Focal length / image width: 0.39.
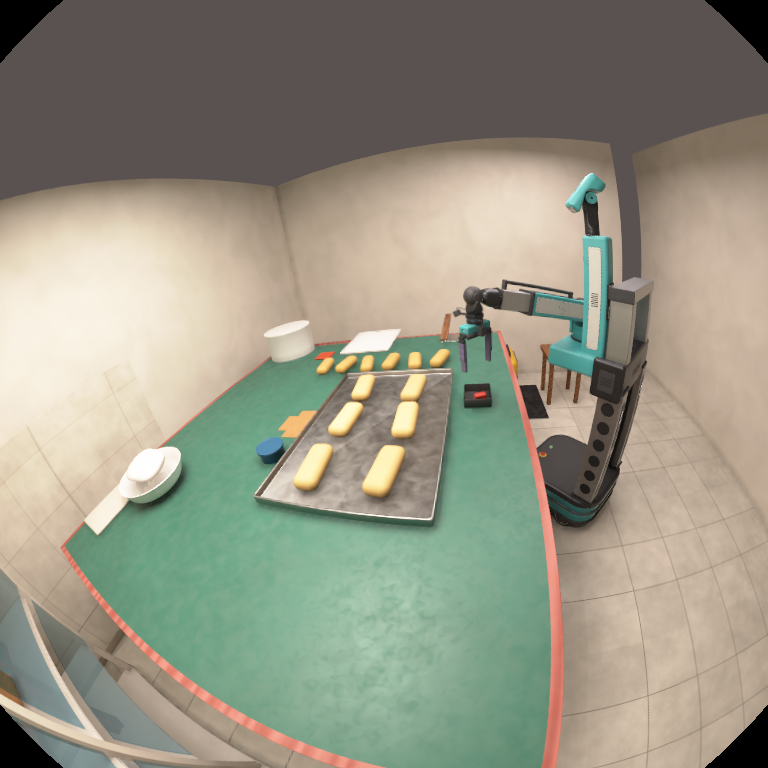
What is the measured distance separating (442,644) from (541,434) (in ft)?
6.920

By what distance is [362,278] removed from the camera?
10.269 ft

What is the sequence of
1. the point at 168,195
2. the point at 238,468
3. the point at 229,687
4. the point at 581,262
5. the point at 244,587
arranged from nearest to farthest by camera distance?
1. the point at 229,687
2. the point at 244,587
3. the point at 238,468
4. the point at 168,195
5. the point at 581,262

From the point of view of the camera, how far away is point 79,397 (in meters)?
1.062

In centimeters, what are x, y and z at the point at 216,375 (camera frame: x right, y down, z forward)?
(-135.7, -6.9, 218.6)

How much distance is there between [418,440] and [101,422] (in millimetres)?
1774

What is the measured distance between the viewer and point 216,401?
1788 millimetres

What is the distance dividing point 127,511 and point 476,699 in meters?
1.414

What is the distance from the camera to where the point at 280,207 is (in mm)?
2919

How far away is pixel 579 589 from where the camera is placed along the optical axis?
104.4 centimetres

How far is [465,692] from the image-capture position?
33.9 centimetres

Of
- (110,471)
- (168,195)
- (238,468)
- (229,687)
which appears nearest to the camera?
(229,687)

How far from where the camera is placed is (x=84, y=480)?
3.376 feet

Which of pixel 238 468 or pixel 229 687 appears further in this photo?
pixel 238 468

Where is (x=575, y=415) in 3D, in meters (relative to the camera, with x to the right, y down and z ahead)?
(1.706, 0.281, 2.305)

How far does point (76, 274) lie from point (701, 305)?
452.9cm

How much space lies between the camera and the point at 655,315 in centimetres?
231.2

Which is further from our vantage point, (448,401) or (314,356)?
(314,356)

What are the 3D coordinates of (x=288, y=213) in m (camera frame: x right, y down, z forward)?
(-1.087, -1.941, 2.938)

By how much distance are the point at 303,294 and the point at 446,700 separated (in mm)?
3631

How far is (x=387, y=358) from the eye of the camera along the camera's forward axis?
1.760 metres

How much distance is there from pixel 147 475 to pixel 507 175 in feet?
11.403

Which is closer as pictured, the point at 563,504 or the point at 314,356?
the point at 563,504
